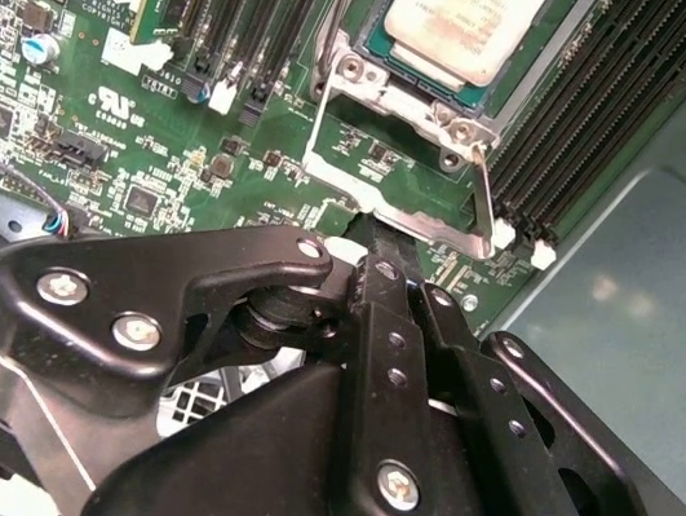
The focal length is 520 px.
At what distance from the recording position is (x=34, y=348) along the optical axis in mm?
65

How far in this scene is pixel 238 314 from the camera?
0.353 feet

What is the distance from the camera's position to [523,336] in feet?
0.719

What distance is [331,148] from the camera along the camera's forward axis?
7.74 inches

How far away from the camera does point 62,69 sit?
0.594 ft

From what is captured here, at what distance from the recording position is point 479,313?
9.36 inches

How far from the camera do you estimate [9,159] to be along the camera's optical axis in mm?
198

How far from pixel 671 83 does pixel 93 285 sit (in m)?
0.199

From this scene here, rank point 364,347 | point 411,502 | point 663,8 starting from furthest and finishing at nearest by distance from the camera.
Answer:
point 663,8 → point 364,347 → point 411,502

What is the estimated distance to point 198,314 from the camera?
0.306 feet

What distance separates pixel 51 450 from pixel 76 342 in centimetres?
1.4

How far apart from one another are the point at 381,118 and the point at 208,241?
4.39 inches

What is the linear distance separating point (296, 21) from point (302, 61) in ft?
0.043

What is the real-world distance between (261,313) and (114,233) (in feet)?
0.442

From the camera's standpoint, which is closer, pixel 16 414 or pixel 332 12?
pixel 16 414

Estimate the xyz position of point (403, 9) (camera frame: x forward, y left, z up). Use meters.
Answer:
(0.164, -0.019, 0.079)

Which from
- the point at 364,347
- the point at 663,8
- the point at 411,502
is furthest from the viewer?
the point at 663,8

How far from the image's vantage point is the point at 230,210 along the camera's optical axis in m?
0.210

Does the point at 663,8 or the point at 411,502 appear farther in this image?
the point at 663,8

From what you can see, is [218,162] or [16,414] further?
[218,162]

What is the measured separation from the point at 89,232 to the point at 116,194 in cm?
2.1

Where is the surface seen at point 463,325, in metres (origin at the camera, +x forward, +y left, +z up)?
(0.122, -0.029, -0.016)

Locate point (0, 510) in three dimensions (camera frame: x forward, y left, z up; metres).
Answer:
(0.182, 0.124, -0.091)
